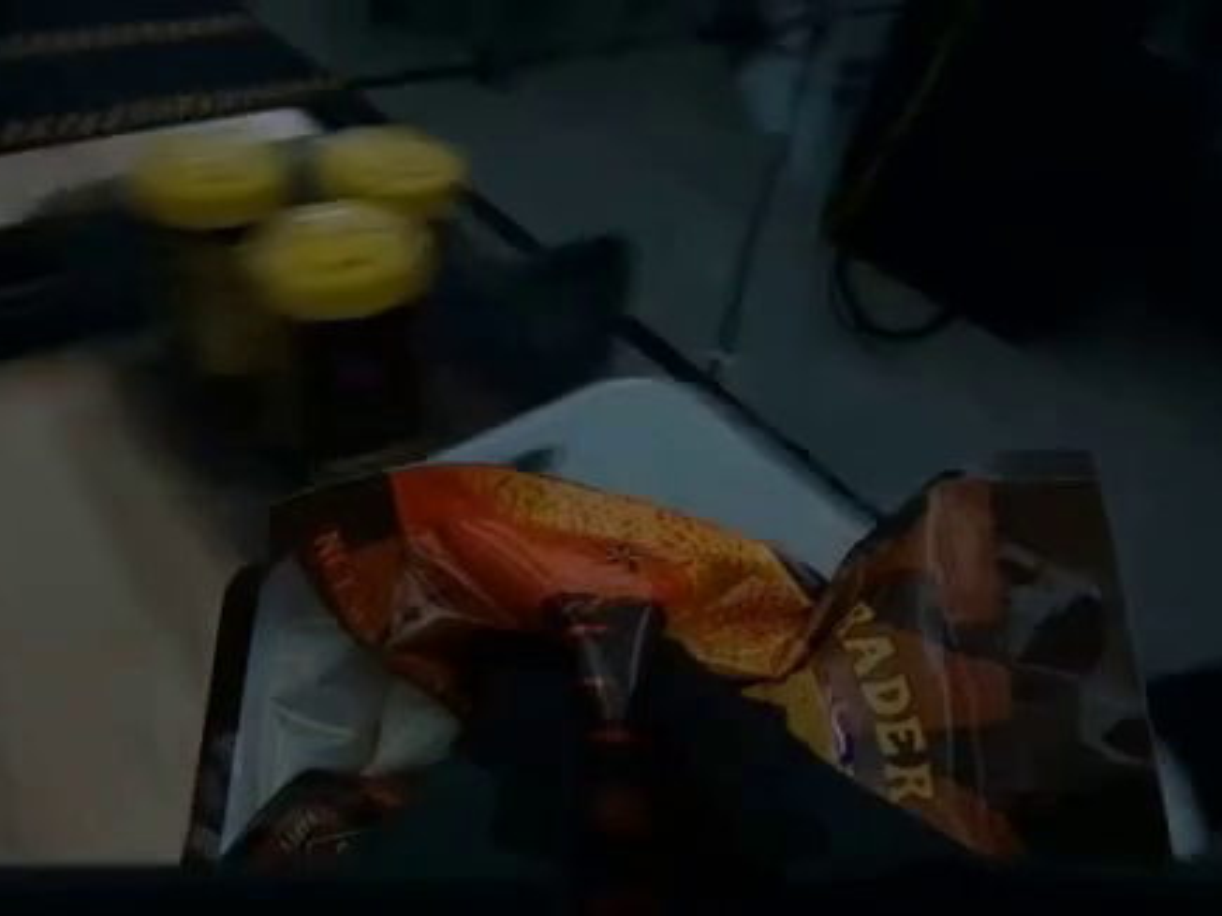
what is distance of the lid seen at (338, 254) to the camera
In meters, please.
0.289 m.
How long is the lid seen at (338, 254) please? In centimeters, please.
Probably 6.0 cm.
